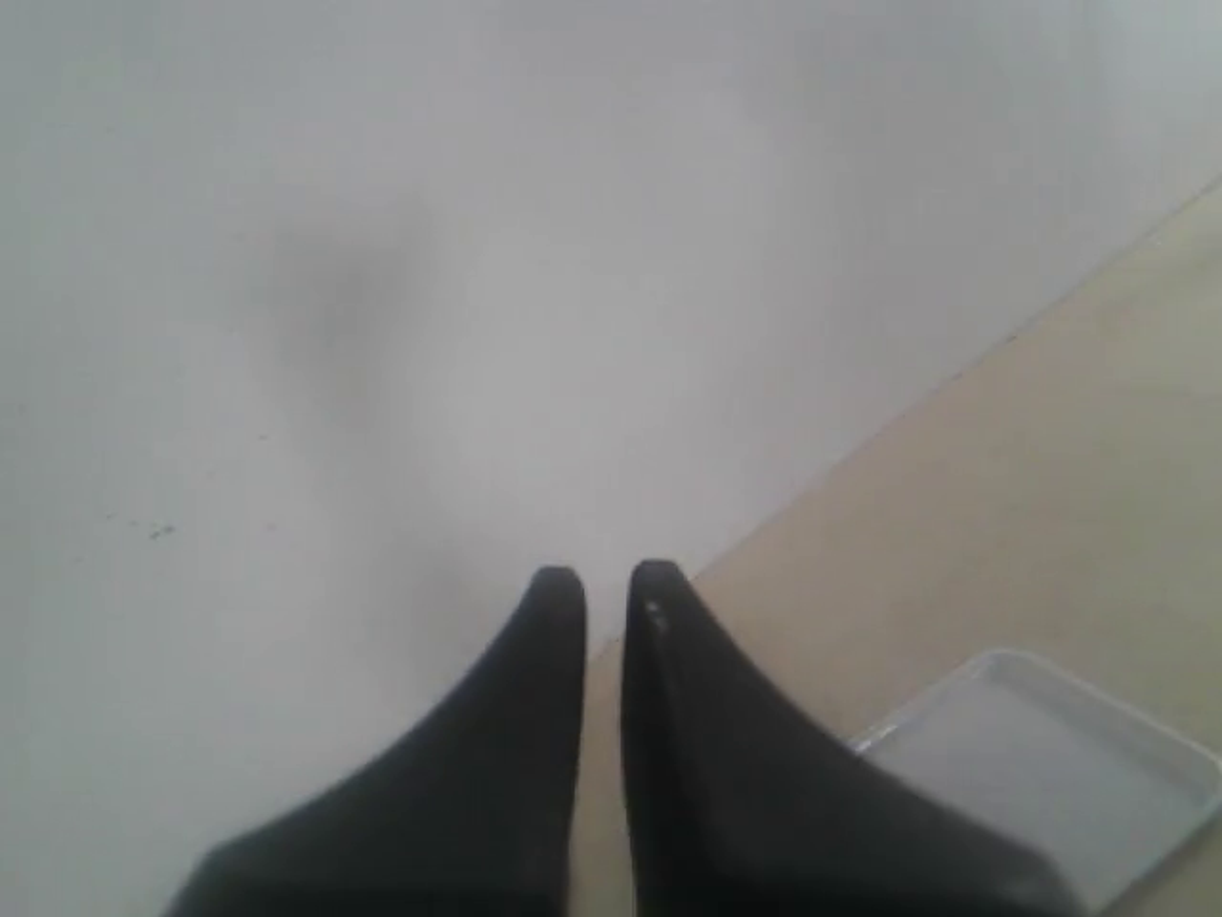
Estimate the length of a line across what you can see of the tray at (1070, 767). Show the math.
True size ≈ 18.6 cm
Edges: (936, 685), (1175, 849)
Apparent size = √((1175 − 936)² + (849 − 685)²) = 290 px
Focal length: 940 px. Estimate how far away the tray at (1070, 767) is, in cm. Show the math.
Depth = focal length × true size / apparent size = 940 × 18.6 / 290 = 60.3 cm
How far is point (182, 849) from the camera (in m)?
0.713
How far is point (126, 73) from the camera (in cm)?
58.4
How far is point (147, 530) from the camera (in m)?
0.653
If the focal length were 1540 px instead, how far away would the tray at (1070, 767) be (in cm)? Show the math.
Depth = focal length × true size / apparent size = 1540 × 18.6 / 290 = 98.8 cm
